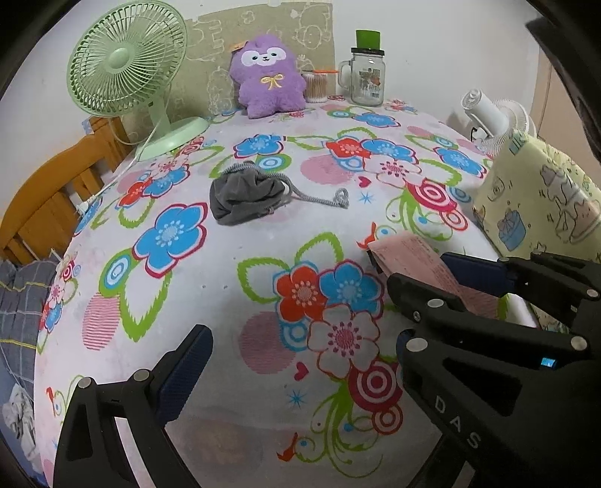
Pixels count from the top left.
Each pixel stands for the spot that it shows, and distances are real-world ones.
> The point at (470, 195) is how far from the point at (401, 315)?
Best guess: 7.2 inches.
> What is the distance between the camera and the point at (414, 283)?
About 4.2 inches from the camera.
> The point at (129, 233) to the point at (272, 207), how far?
Roughly 6.6 inches in a straight line.
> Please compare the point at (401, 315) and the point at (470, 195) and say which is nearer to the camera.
The point at (401, 315) is closest.
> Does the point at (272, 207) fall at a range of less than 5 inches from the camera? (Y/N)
N
